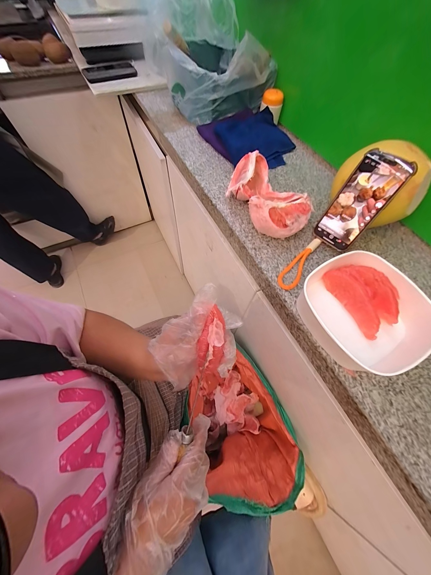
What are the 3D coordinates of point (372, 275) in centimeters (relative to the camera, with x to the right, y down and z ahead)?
(24.1, -1.9, 31.0)

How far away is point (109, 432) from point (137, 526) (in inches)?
3.60

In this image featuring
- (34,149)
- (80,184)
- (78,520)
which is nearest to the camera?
(78,520)

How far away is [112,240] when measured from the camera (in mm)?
1234

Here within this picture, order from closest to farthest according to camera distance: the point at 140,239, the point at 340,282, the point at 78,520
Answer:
the point at 78,520 < the point at 340,282 < the point at 140,239

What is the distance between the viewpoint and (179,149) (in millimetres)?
503

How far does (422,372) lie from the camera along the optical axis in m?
0.293

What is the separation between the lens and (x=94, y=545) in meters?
0.184

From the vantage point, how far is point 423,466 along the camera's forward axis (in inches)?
9.59

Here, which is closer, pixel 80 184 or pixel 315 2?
pixel 315 2

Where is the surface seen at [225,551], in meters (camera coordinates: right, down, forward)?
(0.019, 0.474, 0.363)

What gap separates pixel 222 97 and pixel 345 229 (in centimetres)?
42.4

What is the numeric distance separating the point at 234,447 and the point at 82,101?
119.4 centimetres

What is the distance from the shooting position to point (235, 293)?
545mm

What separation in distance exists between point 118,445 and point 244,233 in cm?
37.9

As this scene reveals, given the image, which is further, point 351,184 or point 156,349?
point 351,184

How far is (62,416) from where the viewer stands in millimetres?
203

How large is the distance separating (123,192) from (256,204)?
1046 millimetres

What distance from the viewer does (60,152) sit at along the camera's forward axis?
0.822 m

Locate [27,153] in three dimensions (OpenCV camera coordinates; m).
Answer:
(-0.662, -0.472, 0.711)

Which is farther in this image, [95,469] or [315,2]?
[315,2]

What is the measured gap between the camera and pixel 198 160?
0.492 meters

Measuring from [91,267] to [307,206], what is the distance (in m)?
1.239
